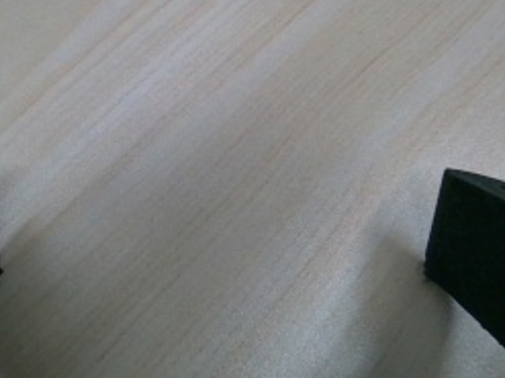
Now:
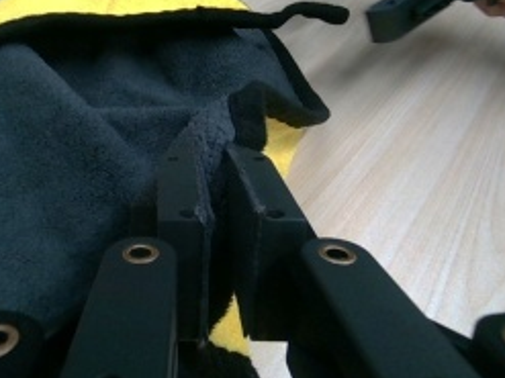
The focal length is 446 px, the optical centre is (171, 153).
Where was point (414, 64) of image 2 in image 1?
out of view
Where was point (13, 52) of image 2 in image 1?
out of view
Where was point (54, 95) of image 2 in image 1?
out of view
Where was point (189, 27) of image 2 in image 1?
out of view
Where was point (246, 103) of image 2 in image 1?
moved
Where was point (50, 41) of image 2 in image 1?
out of view
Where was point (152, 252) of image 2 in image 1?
on the gripper
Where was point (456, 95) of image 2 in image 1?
out of view
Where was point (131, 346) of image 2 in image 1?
on the gripper
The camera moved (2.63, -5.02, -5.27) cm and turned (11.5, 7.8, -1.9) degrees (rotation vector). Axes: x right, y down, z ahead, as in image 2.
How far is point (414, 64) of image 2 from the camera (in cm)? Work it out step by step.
In image 1: out of view, so can't triangulate
Depth ≈ 29.9 cm
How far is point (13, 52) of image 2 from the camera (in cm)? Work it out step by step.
In image 1: out of view, so can't triangulate
Depth ≈ 21.0 cm
